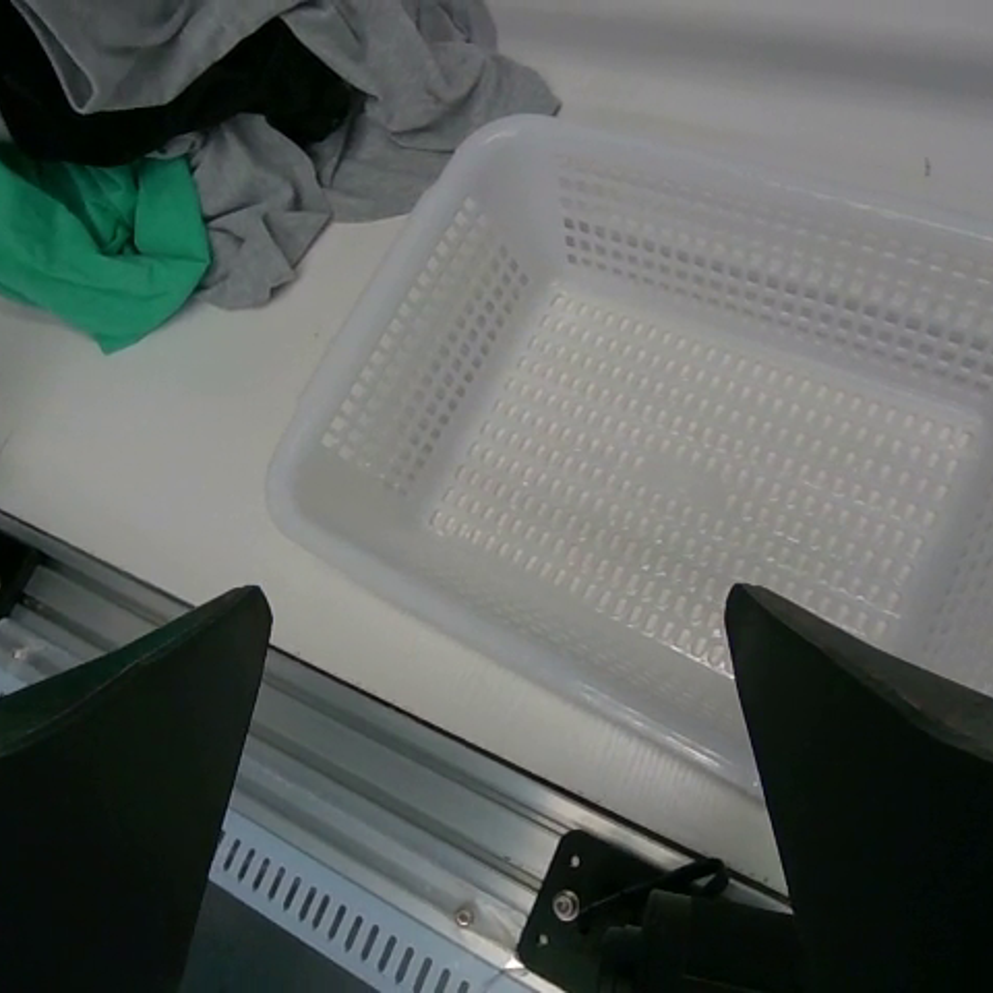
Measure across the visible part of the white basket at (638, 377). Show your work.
Real size ≈ 26.1 cm
Edge pixels: (614, 715), (819, 186)
Size in the image = √((819 - 614)² + (715 - 186)²) = 567 px
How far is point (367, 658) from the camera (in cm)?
47.9
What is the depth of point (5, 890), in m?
0.07
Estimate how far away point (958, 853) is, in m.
0.07
